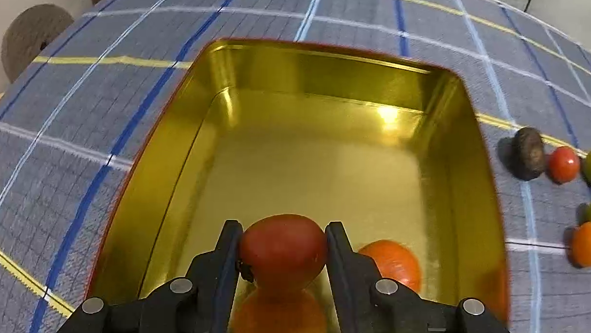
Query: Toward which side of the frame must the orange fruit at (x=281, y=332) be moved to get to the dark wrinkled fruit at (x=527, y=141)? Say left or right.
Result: right
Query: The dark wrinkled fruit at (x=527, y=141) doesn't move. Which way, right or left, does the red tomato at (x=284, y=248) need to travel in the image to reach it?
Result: right
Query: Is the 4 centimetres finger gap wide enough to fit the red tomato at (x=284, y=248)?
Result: yes
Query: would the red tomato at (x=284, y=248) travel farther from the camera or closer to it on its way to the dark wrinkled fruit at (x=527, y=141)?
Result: farther
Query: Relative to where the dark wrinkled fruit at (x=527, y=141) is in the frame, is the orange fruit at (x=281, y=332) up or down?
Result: down
